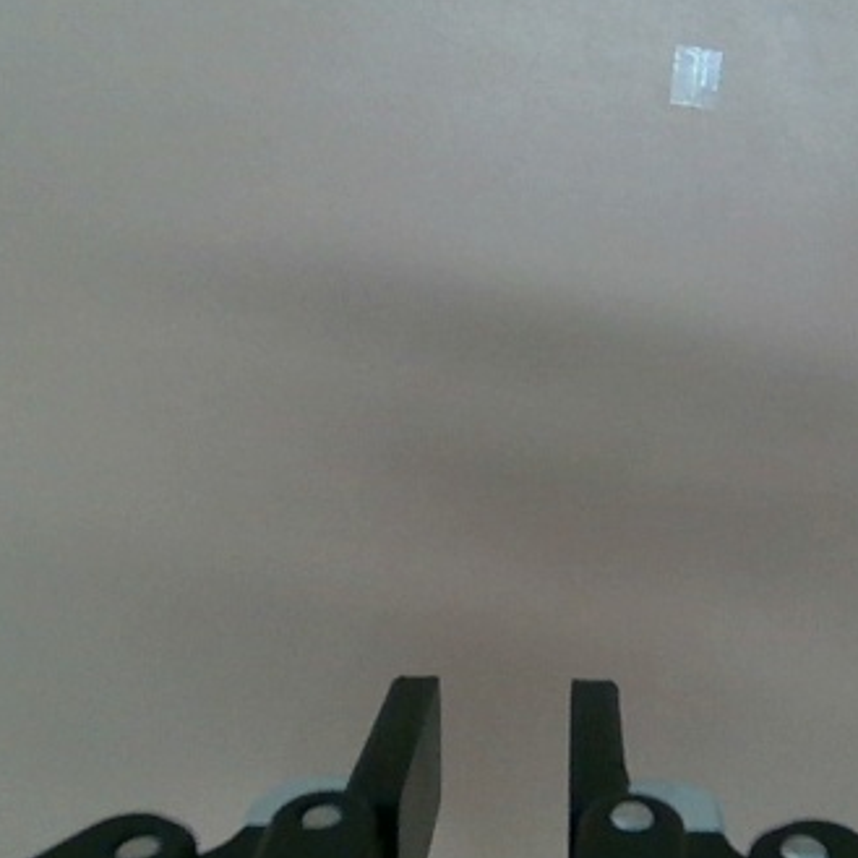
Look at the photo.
Q1. What about the small white tag, within 0.3 m of the jaw tips?
A1. no

